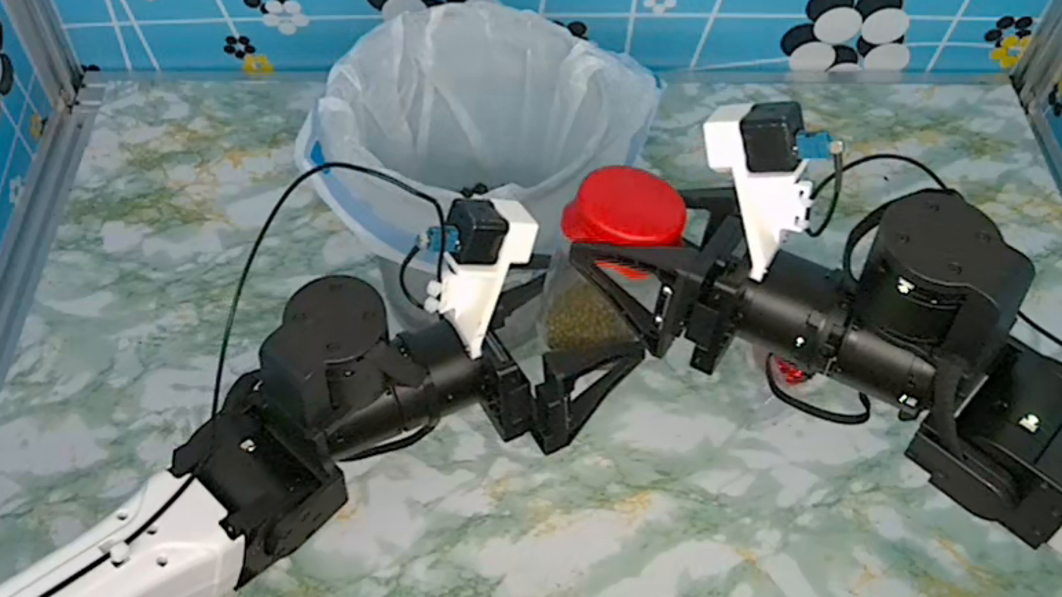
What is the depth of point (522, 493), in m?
0.908
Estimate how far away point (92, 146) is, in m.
1.168
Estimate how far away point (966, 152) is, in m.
1.158
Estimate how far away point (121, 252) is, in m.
1.074
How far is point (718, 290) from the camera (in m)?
0.538
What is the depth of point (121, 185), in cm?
113.4
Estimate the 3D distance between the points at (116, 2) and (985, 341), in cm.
101.6
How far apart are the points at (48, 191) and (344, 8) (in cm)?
39.7
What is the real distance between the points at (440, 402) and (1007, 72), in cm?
96.8
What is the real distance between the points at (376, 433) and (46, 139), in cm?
80.7
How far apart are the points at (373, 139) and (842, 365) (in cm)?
49.3
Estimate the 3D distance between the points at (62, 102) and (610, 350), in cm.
89.8
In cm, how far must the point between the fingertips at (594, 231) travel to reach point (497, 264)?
6.8
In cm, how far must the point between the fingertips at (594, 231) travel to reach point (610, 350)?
7.3
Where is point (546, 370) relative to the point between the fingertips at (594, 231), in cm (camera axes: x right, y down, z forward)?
-3.1, 7.9, -2.9
